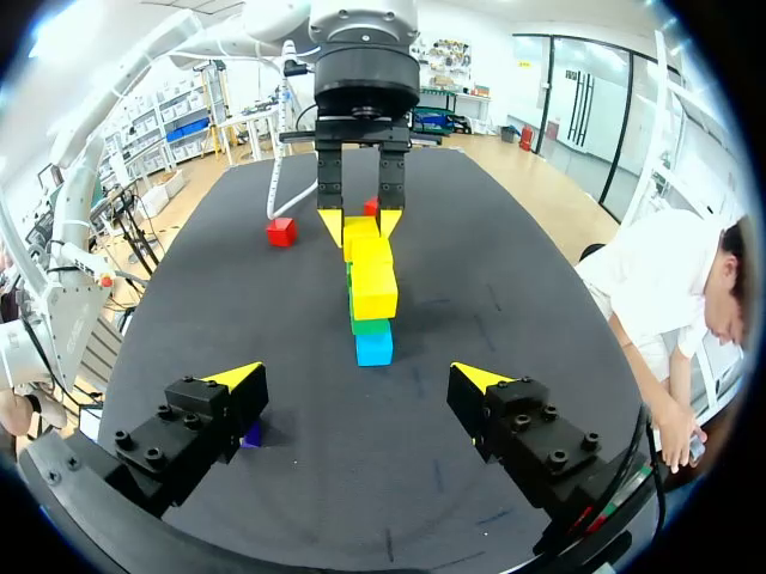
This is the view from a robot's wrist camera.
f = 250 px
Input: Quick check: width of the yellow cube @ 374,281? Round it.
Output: 3 centimeters
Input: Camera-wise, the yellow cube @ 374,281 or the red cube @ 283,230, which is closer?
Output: The yellow cube
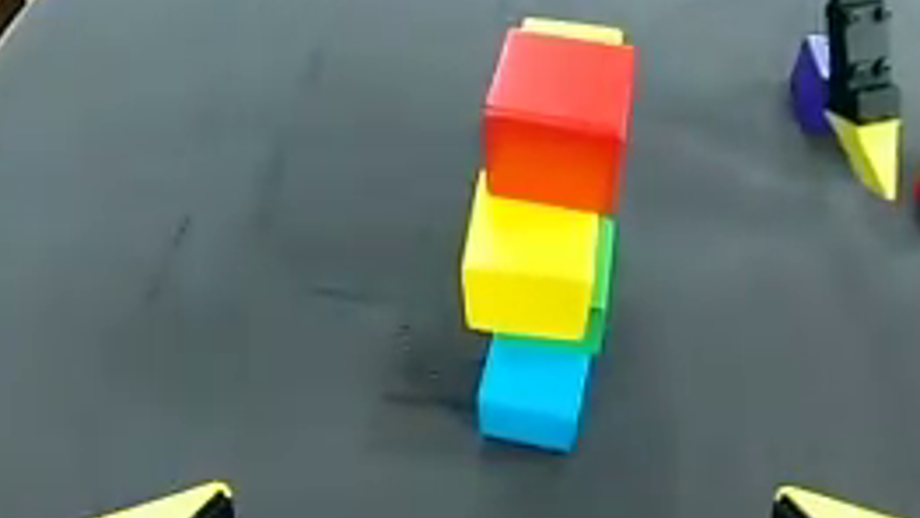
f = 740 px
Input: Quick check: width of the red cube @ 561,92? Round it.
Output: 3 centimeters
